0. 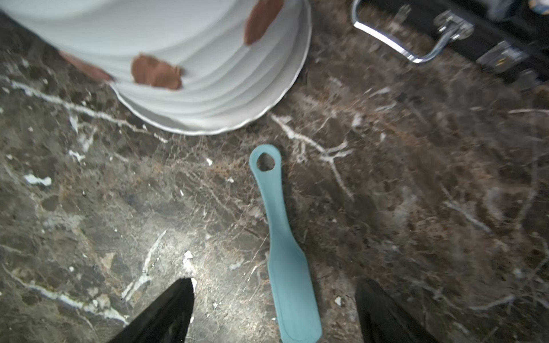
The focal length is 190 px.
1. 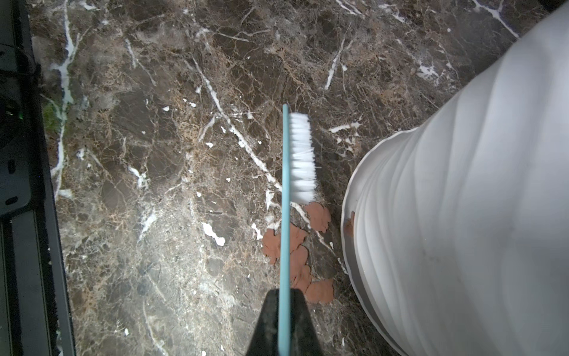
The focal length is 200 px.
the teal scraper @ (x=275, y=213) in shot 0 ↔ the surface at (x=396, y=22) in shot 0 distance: 24.3 centimeters
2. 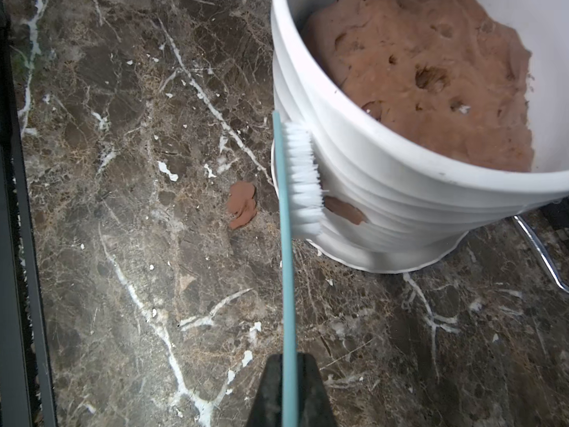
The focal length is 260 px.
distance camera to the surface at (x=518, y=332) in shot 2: 24.9 centimeters
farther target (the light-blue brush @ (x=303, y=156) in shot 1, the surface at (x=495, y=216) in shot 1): The light-blue brush @ (x=303, y=156) in shot 1
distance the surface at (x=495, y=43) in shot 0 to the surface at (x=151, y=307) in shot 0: 32.5 centimeters
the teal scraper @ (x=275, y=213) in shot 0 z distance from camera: 18.5 centimeters
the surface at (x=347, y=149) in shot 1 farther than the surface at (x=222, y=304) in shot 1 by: 4.3 centimeters
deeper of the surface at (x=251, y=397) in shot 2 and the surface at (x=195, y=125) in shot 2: The surface at (x=195, y=125) in shot 2
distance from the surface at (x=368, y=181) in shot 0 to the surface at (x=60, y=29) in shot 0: 23.1 centimeters
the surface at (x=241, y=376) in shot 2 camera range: 23.2 centimeters
